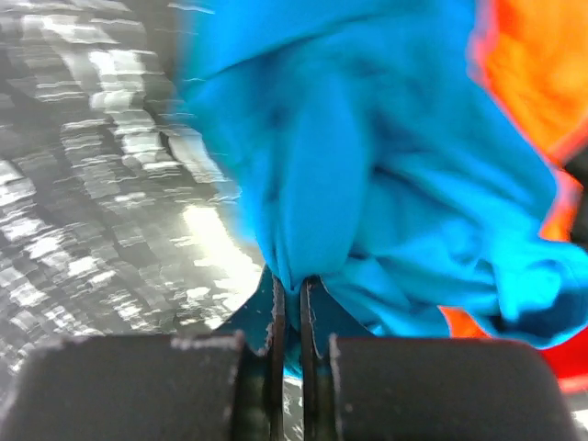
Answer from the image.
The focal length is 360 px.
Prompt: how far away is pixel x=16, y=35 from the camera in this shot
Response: 32.8 cm.

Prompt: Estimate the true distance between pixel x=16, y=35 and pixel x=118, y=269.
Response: 25.9 cm.

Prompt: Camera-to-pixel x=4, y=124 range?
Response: 37.7 cm.

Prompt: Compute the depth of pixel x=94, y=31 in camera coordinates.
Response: 31.2 cm.

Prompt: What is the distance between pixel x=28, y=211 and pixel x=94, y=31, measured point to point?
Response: 24.2 cm.

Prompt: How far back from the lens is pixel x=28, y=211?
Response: 42.8 cm.

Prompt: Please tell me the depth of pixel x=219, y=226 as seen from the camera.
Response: 37.9 cm.

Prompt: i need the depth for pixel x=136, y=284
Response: 44.6 cm.

